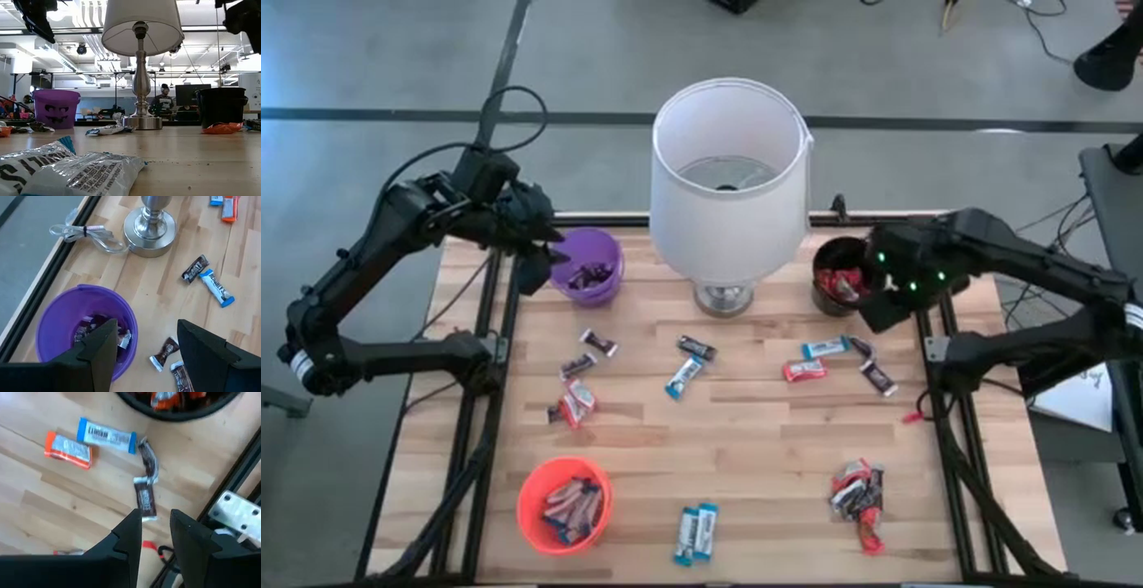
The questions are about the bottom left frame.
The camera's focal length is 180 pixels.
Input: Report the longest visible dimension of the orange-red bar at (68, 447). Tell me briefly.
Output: around 80 millimetres
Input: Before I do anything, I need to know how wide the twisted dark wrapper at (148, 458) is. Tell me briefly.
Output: The twisted dark wrapper at (148, 458): about 23 millimetres.
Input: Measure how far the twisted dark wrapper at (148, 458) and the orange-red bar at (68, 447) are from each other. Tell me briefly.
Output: My estimate is 126 millimetres.
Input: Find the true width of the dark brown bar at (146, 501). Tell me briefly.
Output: I'd estimate 29 millimetres.
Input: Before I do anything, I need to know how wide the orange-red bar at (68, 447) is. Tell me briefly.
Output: Best guess: 34 millimetres.
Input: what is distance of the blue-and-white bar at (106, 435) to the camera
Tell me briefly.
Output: Its depth is about 266 millimetres.
